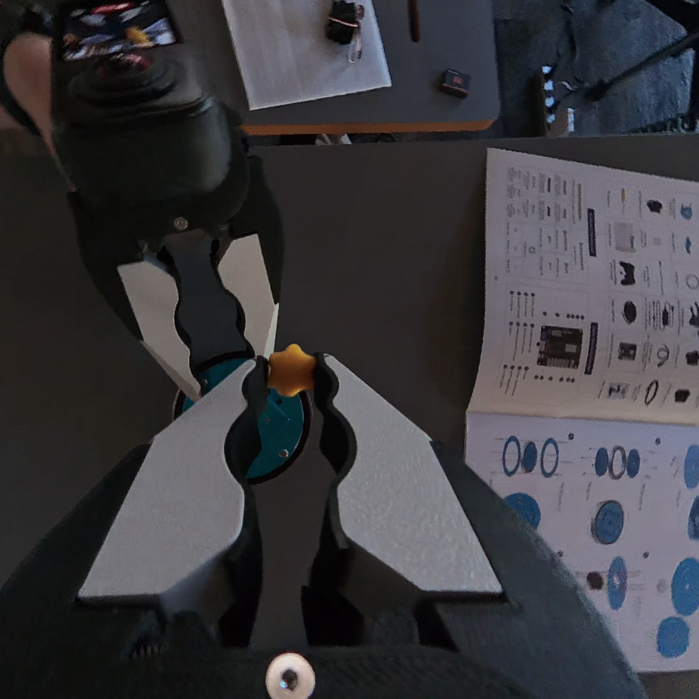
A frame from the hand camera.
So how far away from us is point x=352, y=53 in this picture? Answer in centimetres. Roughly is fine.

85

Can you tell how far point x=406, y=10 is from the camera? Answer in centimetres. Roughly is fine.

90

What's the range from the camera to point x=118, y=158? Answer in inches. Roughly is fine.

4

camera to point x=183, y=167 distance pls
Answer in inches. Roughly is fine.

4

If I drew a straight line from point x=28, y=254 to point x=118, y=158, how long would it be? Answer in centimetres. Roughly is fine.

22

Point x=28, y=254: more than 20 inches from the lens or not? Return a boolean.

False

